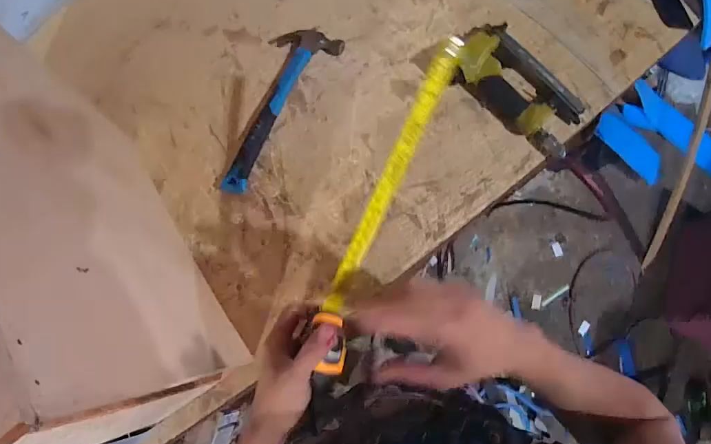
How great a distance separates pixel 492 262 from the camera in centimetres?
139.2

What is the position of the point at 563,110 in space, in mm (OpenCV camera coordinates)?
(316, -171, 573)

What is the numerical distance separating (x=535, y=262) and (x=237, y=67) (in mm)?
1168

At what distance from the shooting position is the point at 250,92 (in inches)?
24.67

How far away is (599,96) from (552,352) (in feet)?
1.528

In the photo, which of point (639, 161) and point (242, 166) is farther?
point (639, 161)

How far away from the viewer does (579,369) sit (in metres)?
0.316

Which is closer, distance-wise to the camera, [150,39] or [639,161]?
[150,39]

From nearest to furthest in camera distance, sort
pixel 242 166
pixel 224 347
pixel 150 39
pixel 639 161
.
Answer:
1. pixel 224 347
2. pixel 242 166
3. pixel 150 39
4. pixel 639 161

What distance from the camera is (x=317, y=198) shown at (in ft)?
1.896

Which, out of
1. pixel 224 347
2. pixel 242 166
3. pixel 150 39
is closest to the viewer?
pixel 224 347

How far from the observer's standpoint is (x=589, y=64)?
590 mm

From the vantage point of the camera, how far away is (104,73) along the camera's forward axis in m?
0.674

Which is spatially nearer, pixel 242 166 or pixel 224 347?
pixel 224 347

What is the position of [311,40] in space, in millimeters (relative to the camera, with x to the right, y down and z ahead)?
(-72, -290, 630)

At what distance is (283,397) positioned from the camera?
322mm

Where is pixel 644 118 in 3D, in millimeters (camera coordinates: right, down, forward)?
(1157, -420, 1371)

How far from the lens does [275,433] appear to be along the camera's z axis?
32.2 cm

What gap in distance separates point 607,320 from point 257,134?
1373mm

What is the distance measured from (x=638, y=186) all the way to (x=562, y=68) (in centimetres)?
114.1

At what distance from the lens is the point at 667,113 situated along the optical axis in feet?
4.501

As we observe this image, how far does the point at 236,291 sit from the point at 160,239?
129 mm

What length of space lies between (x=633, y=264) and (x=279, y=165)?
4.468 ft
